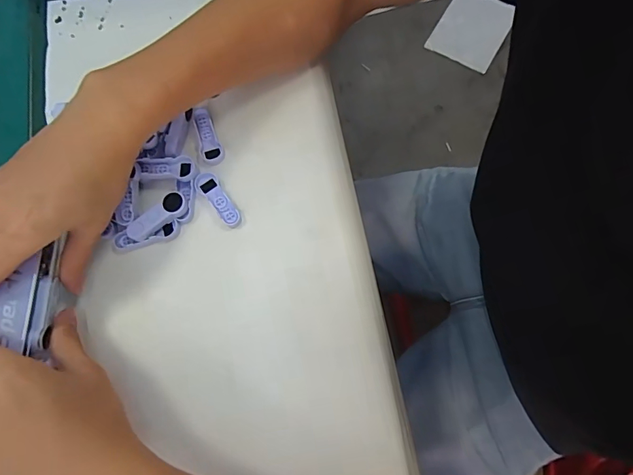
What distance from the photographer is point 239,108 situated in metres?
0.35

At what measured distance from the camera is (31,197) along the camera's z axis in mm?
225

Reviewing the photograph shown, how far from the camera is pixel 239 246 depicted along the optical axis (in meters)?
0.32

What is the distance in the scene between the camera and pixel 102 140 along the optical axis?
251mm

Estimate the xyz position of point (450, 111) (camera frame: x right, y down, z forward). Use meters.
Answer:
(0.365, -0.344, 1.130)

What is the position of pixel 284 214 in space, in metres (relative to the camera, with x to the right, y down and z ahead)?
(-0.026, -0.019, 0.324)

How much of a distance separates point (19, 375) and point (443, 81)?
1.20m

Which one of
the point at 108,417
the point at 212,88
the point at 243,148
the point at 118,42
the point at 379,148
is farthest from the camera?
the point at 379,148

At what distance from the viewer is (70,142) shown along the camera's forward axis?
9.69 inches

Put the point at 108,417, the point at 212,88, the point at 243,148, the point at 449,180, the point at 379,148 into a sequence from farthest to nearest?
1. the point at 379,148
2. the point at 449,180
3. the point at 243,148
4. the point at 212,88
5. the point at 108,417

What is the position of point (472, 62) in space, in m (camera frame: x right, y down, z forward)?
(0.451, -0.508, 1.206)

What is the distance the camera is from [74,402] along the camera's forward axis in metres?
0.22

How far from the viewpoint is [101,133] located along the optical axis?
251 millimetres

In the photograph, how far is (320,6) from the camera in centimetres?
31.1

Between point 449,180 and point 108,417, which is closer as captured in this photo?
point 108,417

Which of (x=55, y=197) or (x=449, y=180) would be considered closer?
(x=55, y=197)

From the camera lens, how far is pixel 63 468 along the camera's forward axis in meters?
0.20

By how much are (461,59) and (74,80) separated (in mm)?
1106

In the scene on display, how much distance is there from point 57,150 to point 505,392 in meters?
0.45

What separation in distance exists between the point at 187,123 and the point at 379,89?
956 mm

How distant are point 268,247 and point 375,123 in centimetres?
96.7

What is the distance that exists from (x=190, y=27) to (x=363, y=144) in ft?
2.79

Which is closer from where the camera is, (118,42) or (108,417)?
(108,417)
